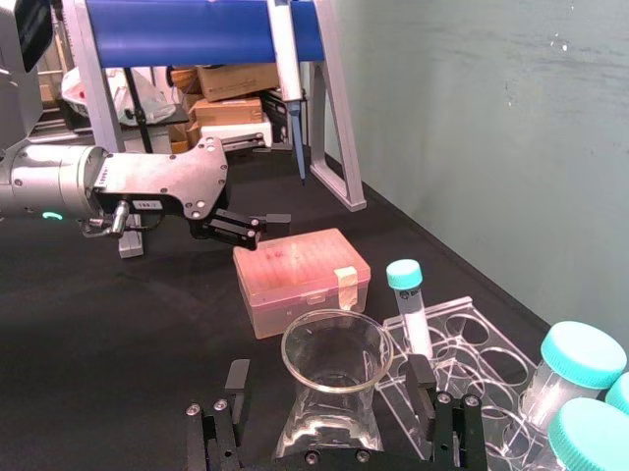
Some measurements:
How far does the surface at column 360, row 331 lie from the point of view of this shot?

17.4 cm

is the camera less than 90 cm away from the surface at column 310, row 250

Yes

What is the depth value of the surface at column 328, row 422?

16.4 cm

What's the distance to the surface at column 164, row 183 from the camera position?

28.8 cm

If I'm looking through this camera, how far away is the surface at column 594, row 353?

18.7 cm

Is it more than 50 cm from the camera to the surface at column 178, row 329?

No

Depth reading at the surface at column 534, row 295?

82.6 cm

